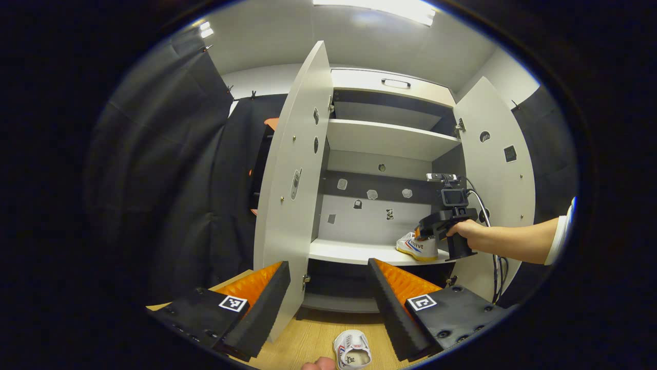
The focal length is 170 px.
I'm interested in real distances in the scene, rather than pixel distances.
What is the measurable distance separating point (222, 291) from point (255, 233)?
3.88 inches

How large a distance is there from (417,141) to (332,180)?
0.406m

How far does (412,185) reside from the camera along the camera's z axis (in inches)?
27.40

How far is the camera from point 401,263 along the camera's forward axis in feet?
1.274

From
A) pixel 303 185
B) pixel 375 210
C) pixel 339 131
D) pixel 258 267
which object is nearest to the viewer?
pixel 258 267

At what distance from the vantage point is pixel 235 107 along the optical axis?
103.4cm

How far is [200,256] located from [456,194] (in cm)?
123.2

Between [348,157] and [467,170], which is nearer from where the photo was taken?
[467,170]

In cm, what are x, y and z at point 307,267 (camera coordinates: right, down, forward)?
(-5.8, 25.8, 41.5)

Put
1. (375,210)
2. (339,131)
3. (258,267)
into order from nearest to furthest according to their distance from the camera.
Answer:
(258,267)
(339,131)
(375,210)

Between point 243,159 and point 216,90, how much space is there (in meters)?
0.622

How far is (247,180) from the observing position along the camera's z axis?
0.977m

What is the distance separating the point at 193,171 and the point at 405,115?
1.150 metres

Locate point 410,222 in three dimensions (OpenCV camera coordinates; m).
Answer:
(0.384, 0.180, 0.679)

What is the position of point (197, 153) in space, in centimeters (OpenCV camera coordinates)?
(-75.2, -22.8, 71.6)

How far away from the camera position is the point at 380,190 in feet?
2.325

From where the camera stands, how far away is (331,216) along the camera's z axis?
0.715 m

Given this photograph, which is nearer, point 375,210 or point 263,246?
point 263,246

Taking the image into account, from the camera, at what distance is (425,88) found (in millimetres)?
470

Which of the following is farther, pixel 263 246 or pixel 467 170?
pixel 467 170

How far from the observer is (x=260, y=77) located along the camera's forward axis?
1350 mm

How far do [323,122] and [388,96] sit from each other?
337 mm

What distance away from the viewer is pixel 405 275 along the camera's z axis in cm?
10.1
